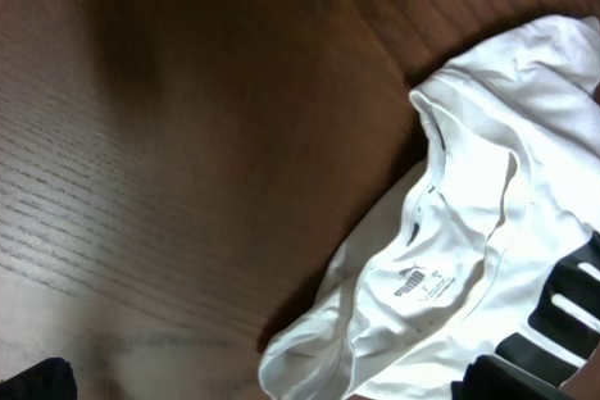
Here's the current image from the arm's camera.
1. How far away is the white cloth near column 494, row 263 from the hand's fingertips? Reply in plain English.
The gap between the jaw tips and the white cloth near column 494, row 263 is about 212 millimeters.
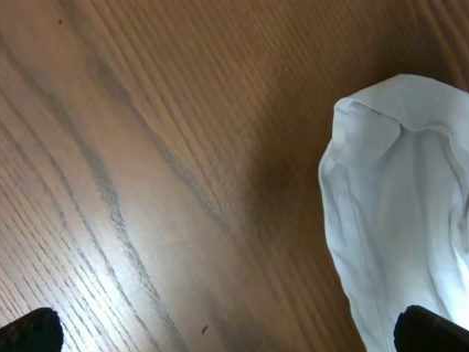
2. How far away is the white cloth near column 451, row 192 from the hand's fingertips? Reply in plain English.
The gap between the jaw tips and the white cloth near column 451, row 192 is about 217 millimeters.
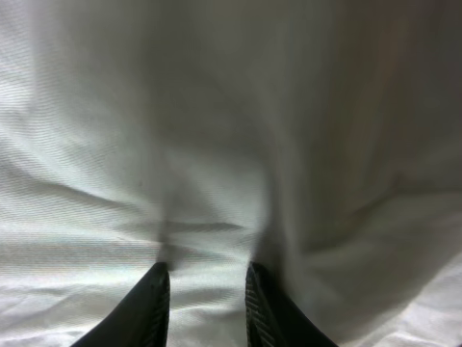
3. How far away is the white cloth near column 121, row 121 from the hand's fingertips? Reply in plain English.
The gap between the jaw tips and the white cloth near column 121, row 121 is about 56 millimeters.
